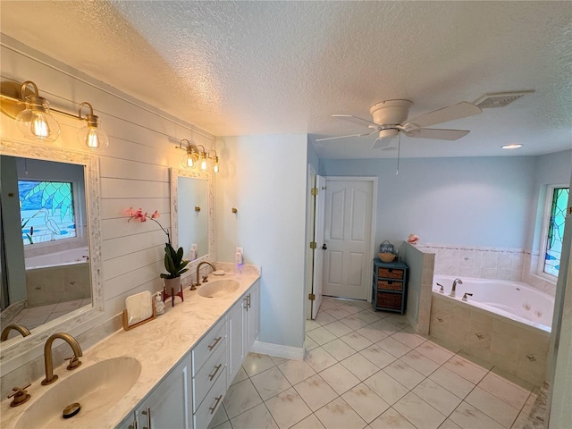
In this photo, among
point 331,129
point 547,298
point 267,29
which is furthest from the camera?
point 547,298

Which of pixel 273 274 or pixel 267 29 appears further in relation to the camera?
pixel 273 274

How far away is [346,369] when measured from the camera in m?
2.24

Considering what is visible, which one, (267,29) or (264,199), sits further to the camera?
(264,199)

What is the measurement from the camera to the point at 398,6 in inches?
28.6

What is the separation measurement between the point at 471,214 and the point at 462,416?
2.65 meters

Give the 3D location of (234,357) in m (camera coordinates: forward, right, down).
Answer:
(1.84, -0.43, 1.18)

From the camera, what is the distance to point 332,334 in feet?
9.23

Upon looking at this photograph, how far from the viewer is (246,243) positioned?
244cm

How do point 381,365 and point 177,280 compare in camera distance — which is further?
point 381,365

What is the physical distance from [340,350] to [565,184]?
3.40 meters

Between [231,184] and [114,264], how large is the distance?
4.32 feet

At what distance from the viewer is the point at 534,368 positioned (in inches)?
82.0

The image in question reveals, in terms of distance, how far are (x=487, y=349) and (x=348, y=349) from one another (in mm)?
1468

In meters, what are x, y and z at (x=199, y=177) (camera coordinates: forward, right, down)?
(2.17, -0.84, -0.36)

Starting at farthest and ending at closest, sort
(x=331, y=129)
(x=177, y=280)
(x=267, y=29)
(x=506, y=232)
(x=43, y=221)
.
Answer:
(x=506, y=232)
(x=331, y=129)
(x=177, y=280)
(x=43, y=221)
(x=267, y=29)

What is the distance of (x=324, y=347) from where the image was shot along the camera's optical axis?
2576mm

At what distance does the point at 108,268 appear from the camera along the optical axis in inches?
51.9

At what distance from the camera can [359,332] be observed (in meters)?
2.88

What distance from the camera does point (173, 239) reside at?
1.85 m

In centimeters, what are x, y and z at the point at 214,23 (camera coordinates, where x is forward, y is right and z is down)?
(82, -26, -70)

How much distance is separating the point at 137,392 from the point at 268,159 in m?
1.96

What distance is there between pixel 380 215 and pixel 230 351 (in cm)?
296
